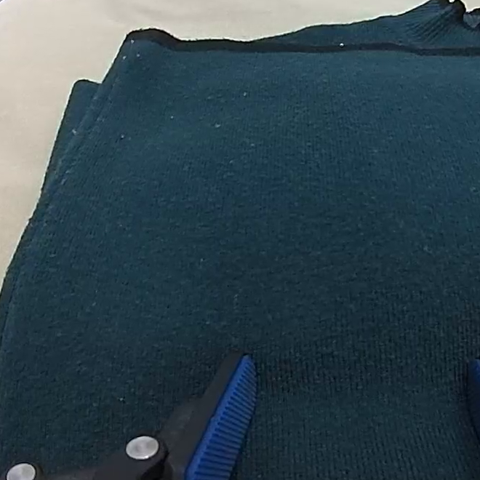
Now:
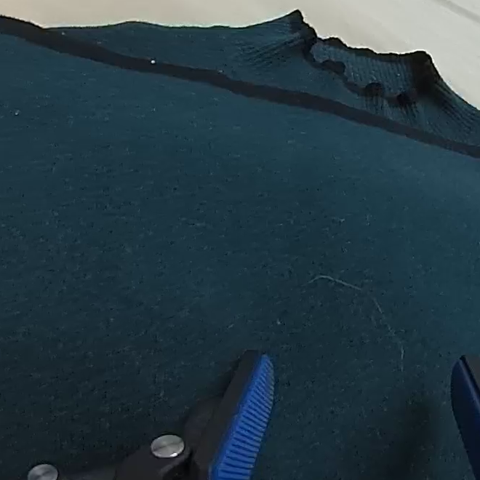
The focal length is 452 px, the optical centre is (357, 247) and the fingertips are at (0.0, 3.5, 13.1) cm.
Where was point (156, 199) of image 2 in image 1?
[391, 121]
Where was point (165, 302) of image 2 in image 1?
[415, 181]
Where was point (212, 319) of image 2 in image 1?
[457, 186]
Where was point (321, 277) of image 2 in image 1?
out of view
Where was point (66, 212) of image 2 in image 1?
[317, 140]
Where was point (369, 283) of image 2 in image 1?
out of view
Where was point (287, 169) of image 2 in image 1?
out of view
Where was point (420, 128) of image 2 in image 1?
out of view
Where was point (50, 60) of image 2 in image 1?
[257, 58]
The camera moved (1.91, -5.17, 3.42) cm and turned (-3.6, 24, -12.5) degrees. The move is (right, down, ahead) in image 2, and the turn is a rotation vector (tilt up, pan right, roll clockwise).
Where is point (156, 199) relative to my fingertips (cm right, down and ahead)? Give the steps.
In image 1: (391, 121)
Lens distortion: large, but it has little effect on this depth
With the camera's turn undone = (391, 121) rotated by (3.6, -24, 12.5) degrees = (228, 73)
Disparity in y = 73 - 199 = -126 px
Pixels from centre = 73 - 247 = -174 px
Depth = (focal length * move down - pixels from centre * move ahead) / disparity = (452 * (-5.17) - (-174) * 3.42) / (-126) = (-2336.84 - (-595.08)) / (-126) = -1741.76 / (-126) = 13.8 cm
Right of the camera ~ -6.6 cm
Down from the camera ~ -1.6 cm
Offset = (right, down, depth) - fingertips = (-6.6, -1.6, 13.8) - (0.0, 3.5, 13.1) = (-6.6, -5.1, 0.7) cm
Would closing now pinch that exact spot? no
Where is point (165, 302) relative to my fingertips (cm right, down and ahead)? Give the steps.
In image 1: (415, 181)
Lens distortion: large, but it has little effect on this depth
With the camera's turn undone = (415, 181) rotated by (3.6, -24, 12.5) degrees = (240, 143)
Disparity in y = 143 - 302 = -159 px
Pixels from centre = 143 - 247 = -104 px
Depth = (focal length * move down - pixels from centre * move ahead) / disparity = (452 * (-5.17) - (-104) * 3.42) / (-159) = (-2336.84 - (-355.68)) / (-159) = -1981.16 / (-159) = 12.5 cm
Right of the camera ~ -5.7 cm
Down from the camera ~ 1.6 cm
Offset = (right, down, depth) - fingertips = (-5.7, 1.6, 12.5) - (0.0, 3.5, 13.1) = (-5.7, -1.9, -0.6) cm
Would closing now pinch that exact spot? no
